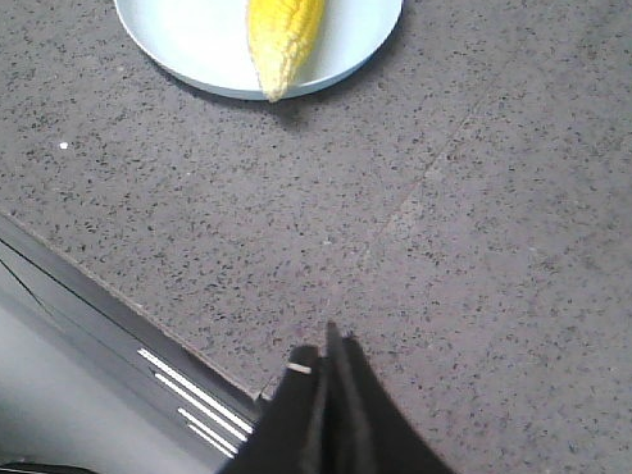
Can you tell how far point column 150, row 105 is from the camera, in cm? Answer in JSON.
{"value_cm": 37.5}
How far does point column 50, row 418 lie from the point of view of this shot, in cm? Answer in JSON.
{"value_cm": 117.3}
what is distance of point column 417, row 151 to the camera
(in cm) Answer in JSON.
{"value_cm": 37.0}
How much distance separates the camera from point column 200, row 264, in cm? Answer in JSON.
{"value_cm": 32.9}
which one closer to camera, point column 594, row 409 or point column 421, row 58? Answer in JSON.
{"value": "point column 594, row 409"}
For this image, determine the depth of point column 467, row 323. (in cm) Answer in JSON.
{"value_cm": 32.2}
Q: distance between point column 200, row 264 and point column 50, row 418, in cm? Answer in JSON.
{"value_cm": 99.5}
